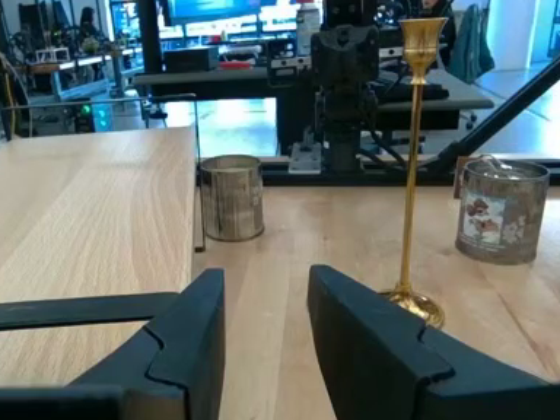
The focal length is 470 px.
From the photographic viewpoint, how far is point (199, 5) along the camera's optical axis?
1087mm

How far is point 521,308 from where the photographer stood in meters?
0.447

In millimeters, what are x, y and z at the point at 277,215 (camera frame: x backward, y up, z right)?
(-654, -7, -5)

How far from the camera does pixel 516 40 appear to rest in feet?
16.076

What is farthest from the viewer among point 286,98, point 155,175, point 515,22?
point 515,22

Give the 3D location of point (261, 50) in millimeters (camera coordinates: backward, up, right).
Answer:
(-1360, 462, -56)

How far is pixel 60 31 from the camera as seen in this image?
4.462 metres

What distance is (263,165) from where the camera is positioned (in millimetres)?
823

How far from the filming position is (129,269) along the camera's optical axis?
8.21 inches

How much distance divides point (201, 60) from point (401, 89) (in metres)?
0.461

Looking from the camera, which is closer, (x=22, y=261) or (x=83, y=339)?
(x=83, y=339)

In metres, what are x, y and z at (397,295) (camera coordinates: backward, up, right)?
(-0.458, -0.079, 0.107)

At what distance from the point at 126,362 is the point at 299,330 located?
1.193 feet

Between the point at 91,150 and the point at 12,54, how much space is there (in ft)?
14.903

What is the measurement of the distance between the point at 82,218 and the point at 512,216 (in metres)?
0.420

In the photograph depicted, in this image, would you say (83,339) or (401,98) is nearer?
(83,339)

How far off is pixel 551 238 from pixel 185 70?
83.2 centimetres

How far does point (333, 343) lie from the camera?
0.090 m

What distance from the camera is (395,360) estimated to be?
0.067m

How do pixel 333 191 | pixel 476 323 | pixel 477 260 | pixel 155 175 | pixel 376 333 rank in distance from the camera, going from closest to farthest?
1. pixel 376 333
2. pixel 155 175
3. pixel 476 323
4. pixel 477 260
5. pixel 333 191

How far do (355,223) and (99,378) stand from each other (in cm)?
57.4

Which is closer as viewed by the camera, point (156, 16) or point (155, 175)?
point (155, 175)

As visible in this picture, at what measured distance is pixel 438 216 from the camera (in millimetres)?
643
